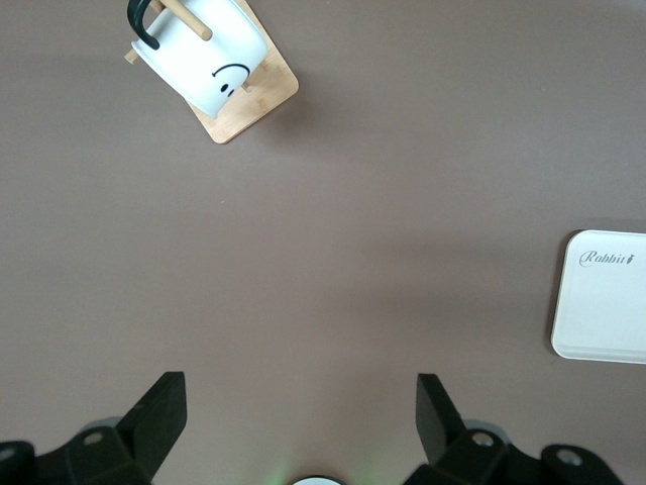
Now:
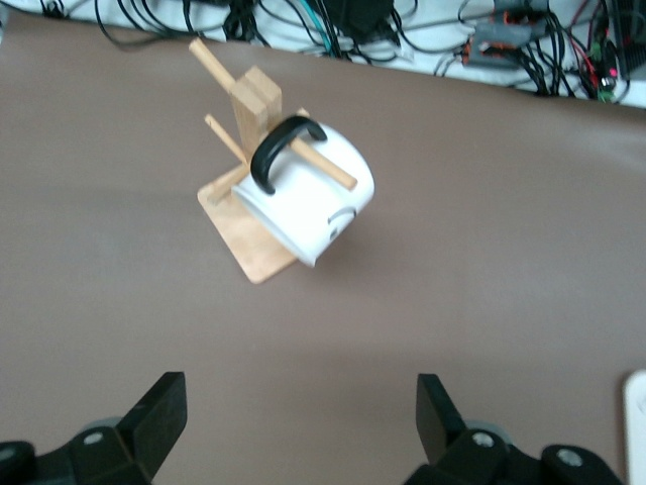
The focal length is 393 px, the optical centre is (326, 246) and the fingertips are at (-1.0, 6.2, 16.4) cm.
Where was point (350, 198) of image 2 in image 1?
[234, 51]
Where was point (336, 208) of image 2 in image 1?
[221, 62]
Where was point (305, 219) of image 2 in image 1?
[192, 74]
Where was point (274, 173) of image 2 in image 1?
[159, 27]
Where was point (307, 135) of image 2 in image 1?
out of view
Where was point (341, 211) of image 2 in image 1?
[227, 65]
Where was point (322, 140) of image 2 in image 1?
out of view
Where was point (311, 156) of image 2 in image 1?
[172, 7]
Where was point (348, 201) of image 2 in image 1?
[233, 54]
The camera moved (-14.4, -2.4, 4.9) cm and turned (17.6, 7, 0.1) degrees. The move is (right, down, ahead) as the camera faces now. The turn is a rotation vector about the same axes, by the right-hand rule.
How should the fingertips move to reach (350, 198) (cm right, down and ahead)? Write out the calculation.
Same point in image 1: (234, 51)
Lens distortion: small
Corrected for the turn = (234, 51) rotated by (-17.6, -7, -0.1) degrees = (193, 181)
Disparity in x = 193 - 350 = -157 px
Pixels from centre = 193 - 326 = -133 px
Depth = (focal length * move right - pixels from centre * move ahead) / disparity = (393 * (-14.4) - (-133) * 4.9) / (-157) = (-5659.2 - (-651.7)) / (-157) = -5007.5 / (-157) = 31.9 cm
Right of the camera = (x - centre x) * depth / focal length = (350 - 326) * 31.9 / 393 = 1.9 cm
Down from the camera = (y - centre y) * depth / focal length = (198 - 246) * 31.9 / 393 = -3.9 cm
From the fingertips = (right, down, depth) - fingertips = (1.9, -3.9, 31.9) - (-1.0, 6.2, 16.4) = (2.9, -10.1, 15.5) cm
Would closing now pinch that exact spot? no
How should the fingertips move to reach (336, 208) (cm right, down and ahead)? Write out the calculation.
Same point in image 1: (221, 62)
Lens distortion: small
Corrected for the turn = (221, 62) rotated by (-17.6, -7, -0.1) degrees = (179, 190)
Disparity in x = 179 - 336 = -157 px
Pixels from centre = 179 - 326 = -147 px
Depth = (focal length * move right - pixels from centre * move ahead) / disparity = (393 * (-14.4) - (-147) * 4.9) / (-157) = (-5659.2 - (-720.3)) / (-157) = -4938.9 / (-157) = 31.5 cm
Right of the camera = (x - centre x) * depth / focal length = (336 - 326) * 31.5 / 393 = 0.8 cm
Down from the camera = (y - centre y) * depth / focal length = (208 - 246) * 31.5 / 393 = -3.0 cm
From the fingertips = (right, down, depth) - fingertips = (0.8, -3.0, 31.5) - (-1.0, 6.2, 16.4) = (1.8, -9.2, 15.1) cm
Would closing now pinch that exact spot? no
